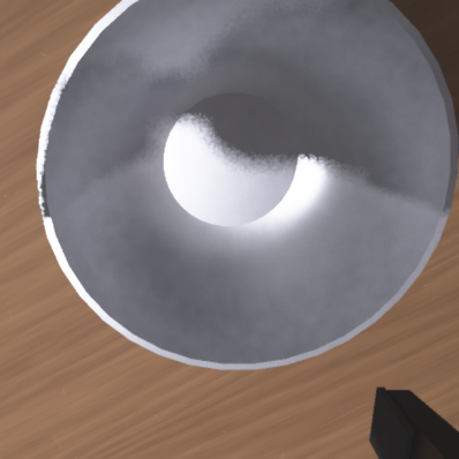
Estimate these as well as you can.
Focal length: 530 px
To center on the bowl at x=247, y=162, the arm must translate right.
To center on the point at x=302, y=370, the arm must translate right.
To center on the point at x=295, y=322, the arm must translate right.
The approach depth from the fingertips to the bowl is about sixteen centimetres.
In gripper coordinates, the offset from the fingertips to the point at x=140, y=20 is zero centimetres to the right, nine centimetres up and twelve centimetres forward.
In the gripper's camera frame, the direction toward the bowl is up.
The forward distance from the fingertips along the approach axis to the point at x=295, y=322 is thirteen centimetres.
